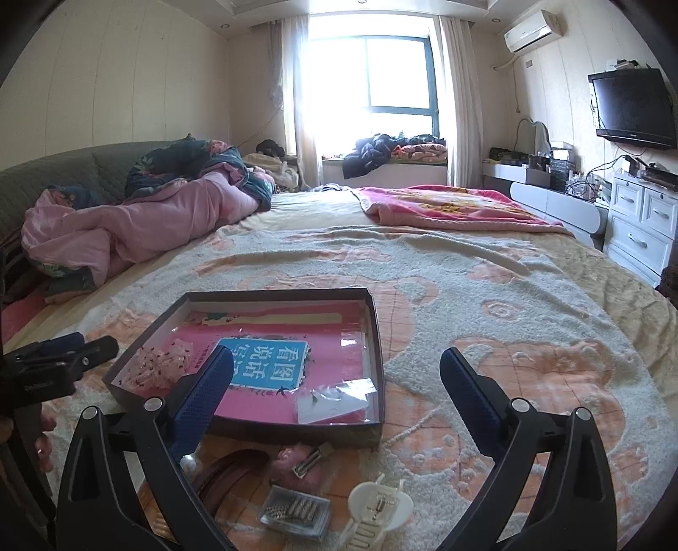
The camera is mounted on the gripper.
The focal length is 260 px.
How far apart are pixel (120,346) and pixel (361,120) in real space, point to point? In metres, please. Answer in JSON. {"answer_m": 3.40}
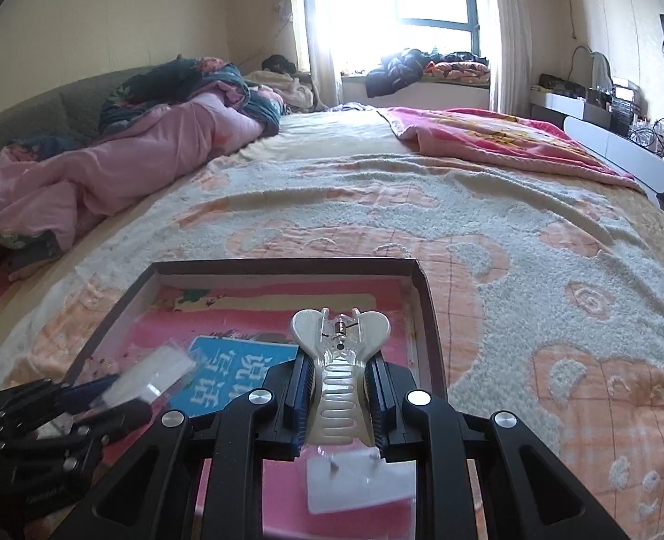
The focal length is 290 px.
How far apart are pixel (508,56) and pixel (244,92) in real space, point to point? In metres, please. Answer in JSON. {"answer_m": 2.30}
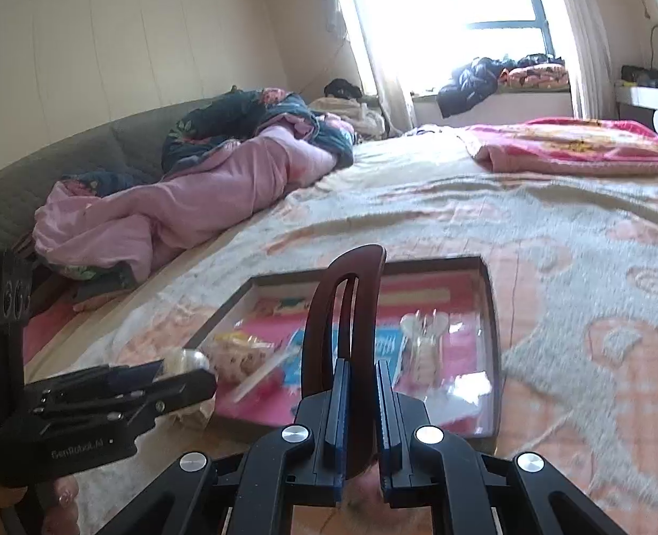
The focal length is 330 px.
How far apart are pixel (197,126) and pixel (560,459) in real space, point to point? In metres, please. Answer in JSON. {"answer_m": 1.45}
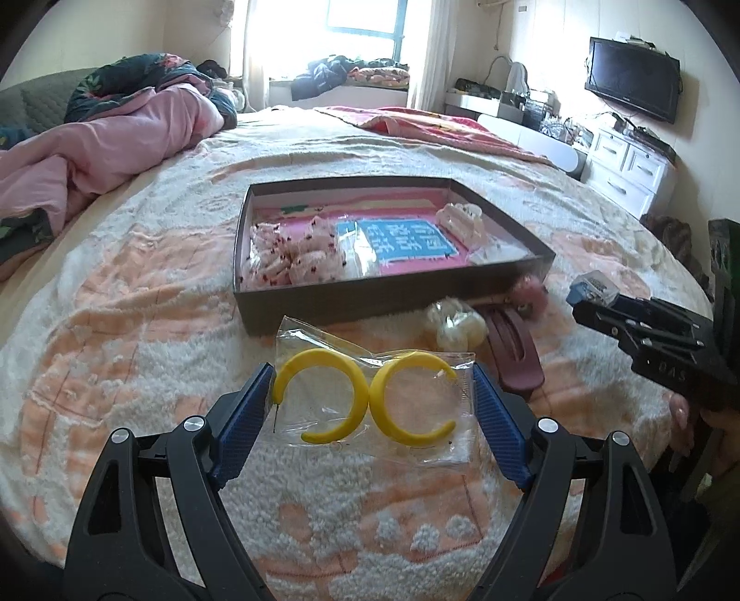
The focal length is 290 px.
How far apart are pixel (392,530) and pixel (401,512) in real space, point to point? In metres, please. Answer in JSON. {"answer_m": 0.01}
